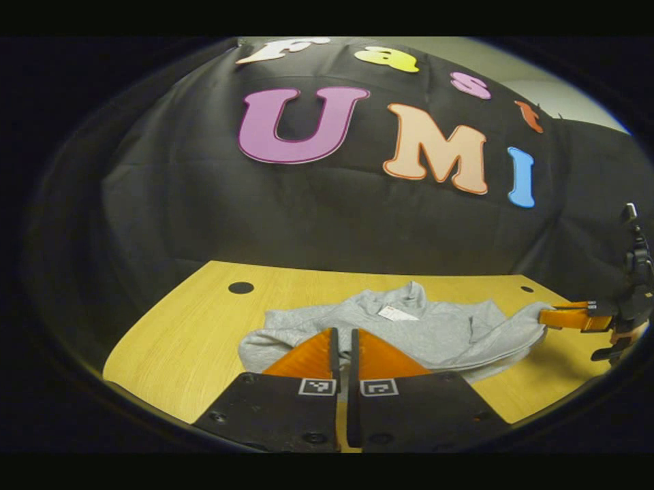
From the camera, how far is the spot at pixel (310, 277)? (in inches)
around 21.6 inches
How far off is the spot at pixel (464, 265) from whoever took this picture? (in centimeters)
around 60.8 centimeters
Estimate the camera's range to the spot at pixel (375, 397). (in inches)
around 2.3 inches
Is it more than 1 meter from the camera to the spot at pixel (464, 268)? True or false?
false
